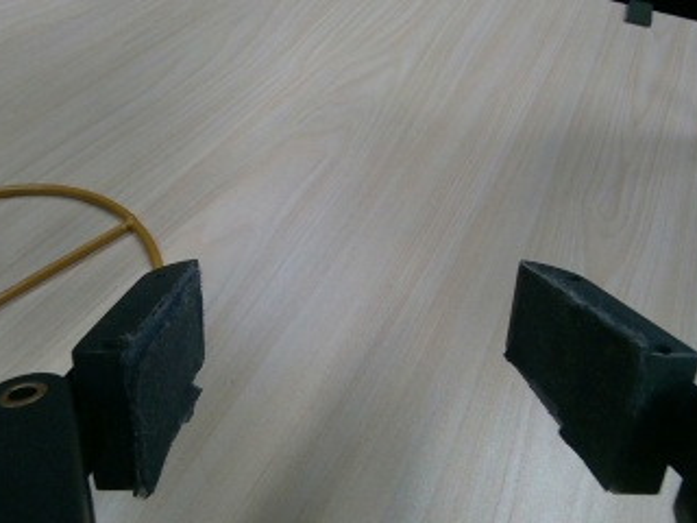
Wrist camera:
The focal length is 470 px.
the depth at the surface at [316, 478] (centimetres)? Number only.
Answer:
17.5
How far is the surface at [512, 216] from me, looking through this camera (centimetres)? Number only.
Answer:
26.9
Estimate depth: the surface at [35, 354]. In centimetres, please. Number only.
Answer:
19.0
What's the distance from my viewpoint to the surface at [105, 432] (centimetres)? Number only.
Answer:
6.7
Compute the norm of the vector from the surface at [316, 478] to the surface at [142, 317]. In centimetres, please. Number only.
Answer:
12.5
Camera-to-surface at [669, 94] range (centimetres)? Number only.
Answer:
36.4
